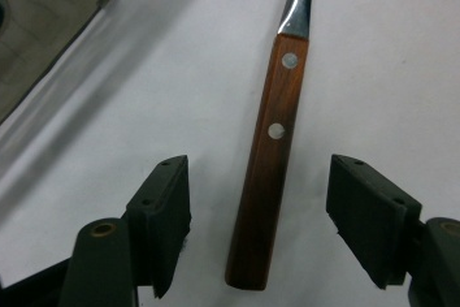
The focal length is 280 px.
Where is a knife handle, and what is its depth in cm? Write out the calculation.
Pixel: (247, 272)
Edges: (244, 288), (289, 37)
Size in the image = sqrt((289 - 244)^2 + (288 - 37)^2) = 255 px
Actual size: about 9.5 cm
Depth = focal length * actual size / size in the image = 280 * 9.5 / 255 = 10.4 cm
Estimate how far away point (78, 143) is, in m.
0.11
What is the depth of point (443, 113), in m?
0.11
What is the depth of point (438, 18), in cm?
11.4
